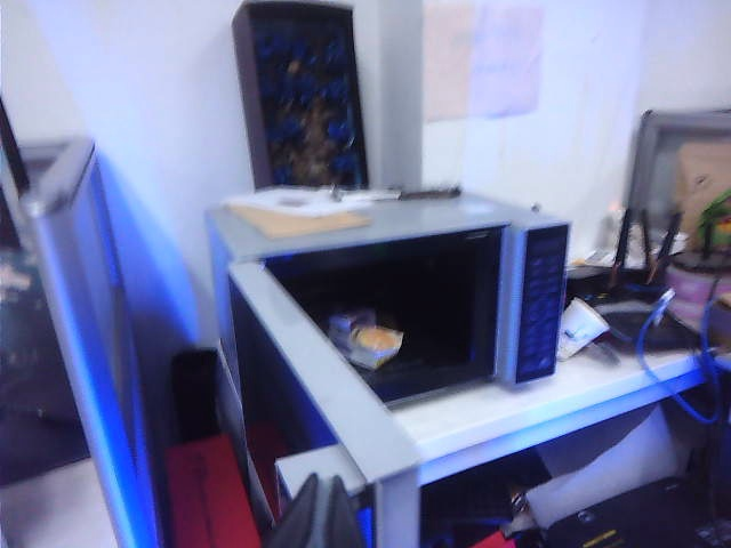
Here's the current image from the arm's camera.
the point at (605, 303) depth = 97.3 cm
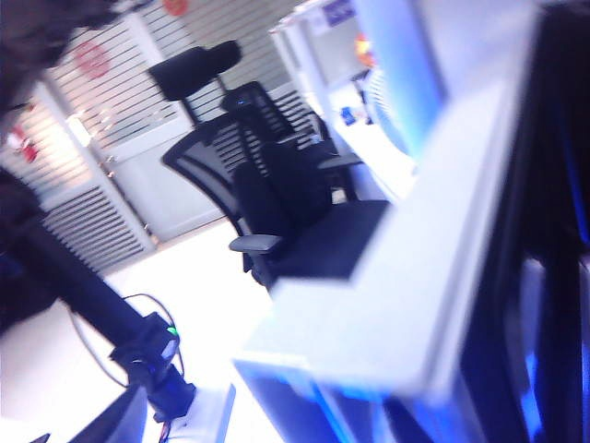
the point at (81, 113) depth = 321.2 cm
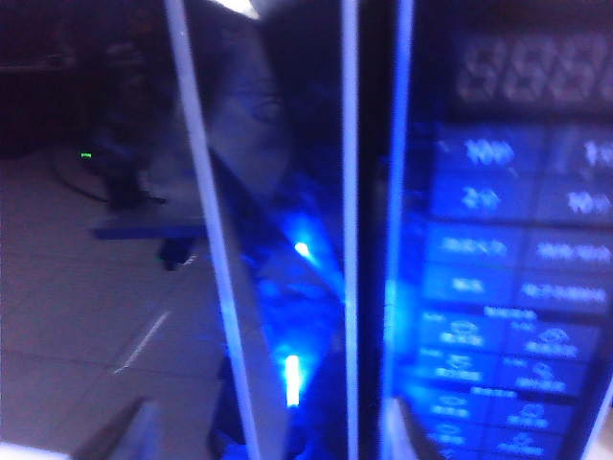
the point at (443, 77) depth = 11.2 cm
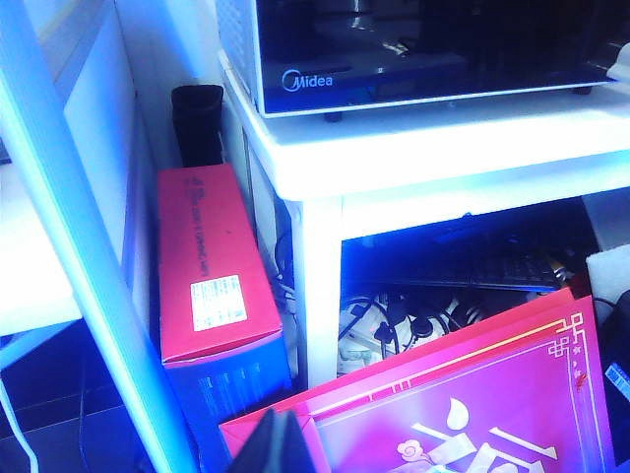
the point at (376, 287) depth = 74.0 cm
